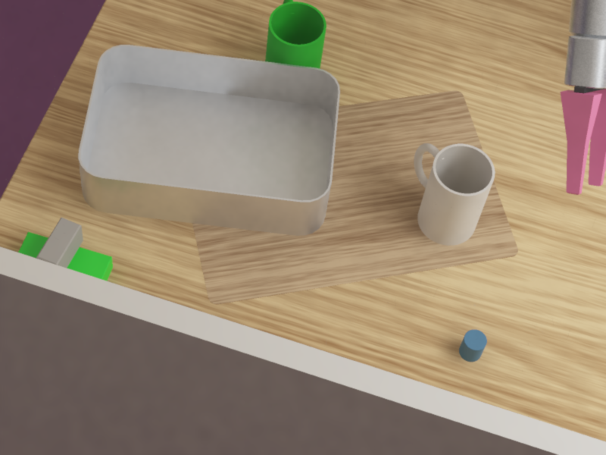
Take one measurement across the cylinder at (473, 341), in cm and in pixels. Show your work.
Actual size ~ 3.9 cm
Endpoints: (465, 360), (479, 331)
Apparent size = sqrt((479 - 465)**2 + (360 - 331)**2) = 32 px
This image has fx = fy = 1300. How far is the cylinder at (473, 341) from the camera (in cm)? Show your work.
Depth = focal length * actual size / apparent size = 1300 * 3.9 / 32 = 158.4 cm
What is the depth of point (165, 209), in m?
1.556
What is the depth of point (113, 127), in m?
1.637
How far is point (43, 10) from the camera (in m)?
2.882
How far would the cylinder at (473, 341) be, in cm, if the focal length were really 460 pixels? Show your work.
Depth = focal length * actual size / apparent size = 460 * 3.9 / 32 = 56.1 cm
